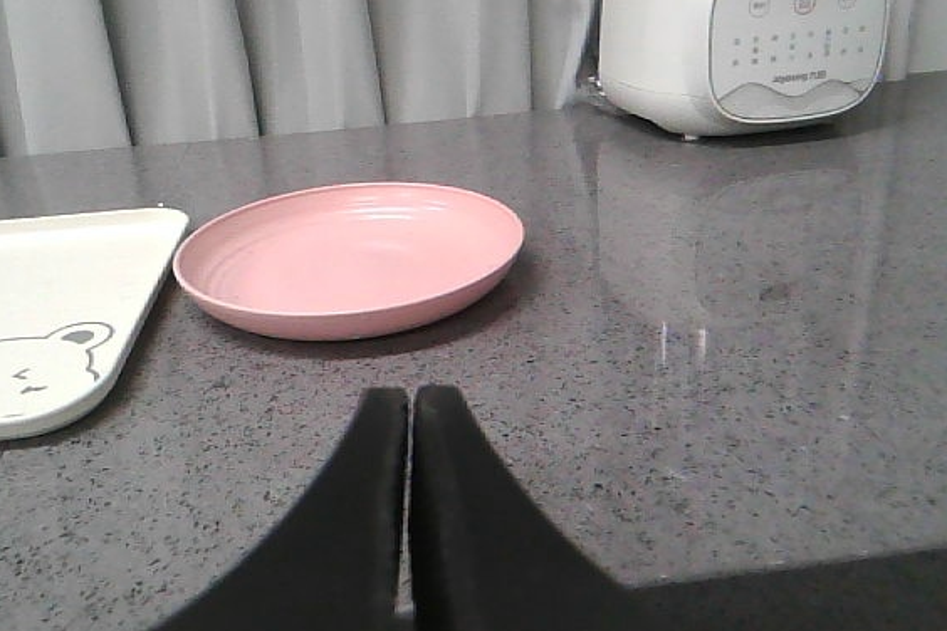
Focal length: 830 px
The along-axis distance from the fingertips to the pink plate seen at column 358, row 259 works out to 0.365 m.
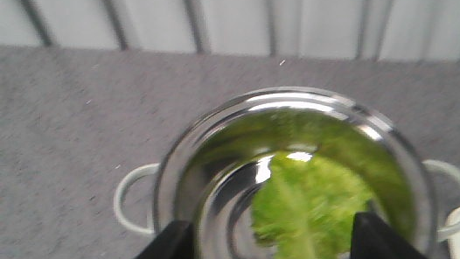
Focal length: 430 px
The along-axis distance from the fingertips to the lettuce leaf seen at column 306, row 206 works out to 0.259 m.
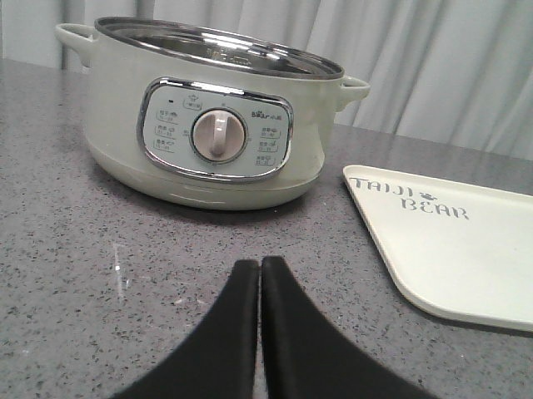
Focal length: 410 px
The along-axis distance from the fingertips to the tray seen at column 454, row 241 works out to 0.254 m.
